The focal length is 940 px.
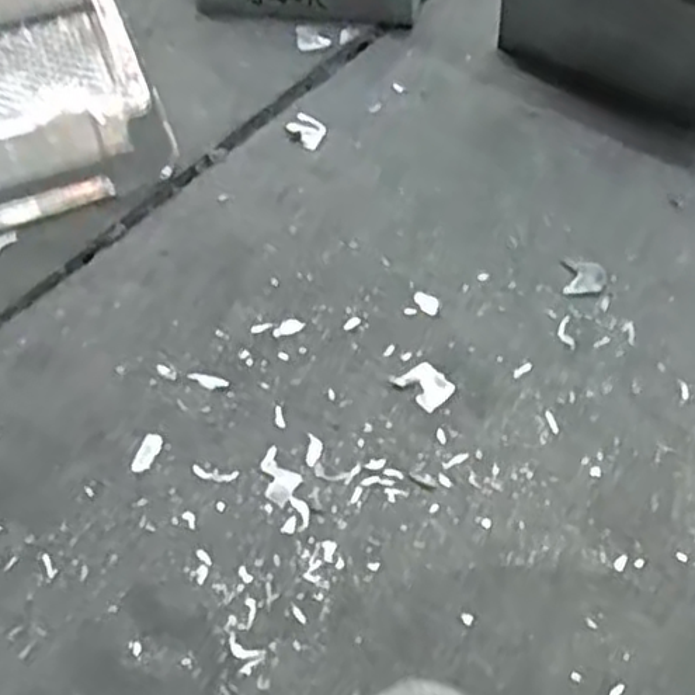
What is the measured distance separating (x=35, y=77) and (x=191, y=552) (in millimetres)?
329

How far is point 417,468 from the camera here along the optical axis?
14.66 inches

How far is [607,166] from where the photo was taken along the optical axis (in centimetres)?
46.9

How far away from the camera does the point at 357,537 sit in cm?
35.7

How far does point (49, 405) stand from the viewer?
1.331ft

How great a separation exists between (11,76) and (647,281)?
0.382 metres

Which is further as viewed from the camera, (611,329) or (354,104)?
(354,104)

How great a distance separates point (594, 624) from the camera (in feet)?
1.069

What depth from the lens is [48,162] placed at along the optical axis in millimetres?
473

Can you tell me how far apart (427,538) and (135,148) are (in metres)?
0.253

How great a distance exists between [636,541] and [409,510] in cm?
8.6

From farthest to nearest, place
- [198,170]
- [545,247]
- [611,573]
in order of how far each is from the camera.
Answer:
[198,170], [545,247], [611,573]

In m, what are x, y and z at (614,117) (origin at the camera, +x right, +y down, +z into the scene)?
(0.141, -0.122, 0.493)

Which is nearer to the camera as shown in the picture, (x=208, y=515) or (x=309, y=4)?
(x=208, y=515)

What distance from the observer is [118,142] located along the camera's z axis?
475 mm

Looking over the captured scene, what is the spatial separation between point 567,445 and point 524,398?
0.093 feet

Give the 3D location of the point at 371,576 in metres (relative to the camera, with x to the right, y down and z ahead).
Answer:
(0.009, 0.085, 0.347)

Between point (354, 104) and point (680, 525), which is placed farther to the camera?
point (354, 104)

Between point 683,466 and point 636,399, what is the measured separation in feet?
0.116

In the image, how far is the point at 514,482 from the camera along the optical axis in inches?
14.37

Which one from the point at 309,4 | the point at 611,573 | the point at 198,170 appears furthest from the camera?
the point at 309,4

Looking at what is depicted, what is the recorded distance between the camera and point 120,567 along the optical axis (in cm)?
35.6

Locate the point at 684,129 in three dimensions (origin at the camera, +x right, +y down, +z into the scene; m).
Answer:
(0.176, -0.114, 0.484)
